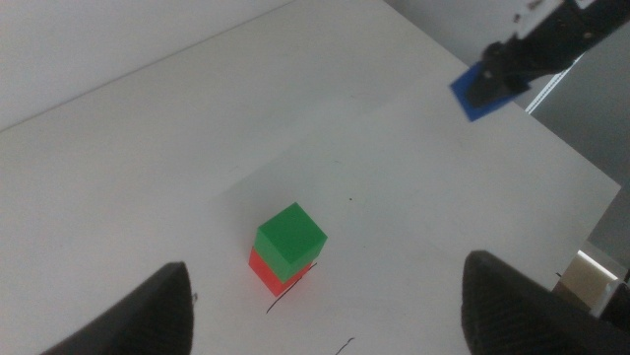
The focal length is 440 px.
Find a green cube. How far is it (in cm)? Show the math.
Position in the image: (291, 238)
Edges: (265, 260), (313, 221)
Size in pixels = sqrt((313 - 265)^2 + (260 - 221)^2) = 62 px
Actual size: about 6.6 cm
Depth = focal length * actual size / size in pixels = 440 * 6.6 / 62 = 46.8 cm
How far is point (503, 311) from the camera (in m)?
0.096
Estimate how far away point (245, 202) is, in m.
0.568
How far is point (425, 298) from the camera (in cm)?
53.5
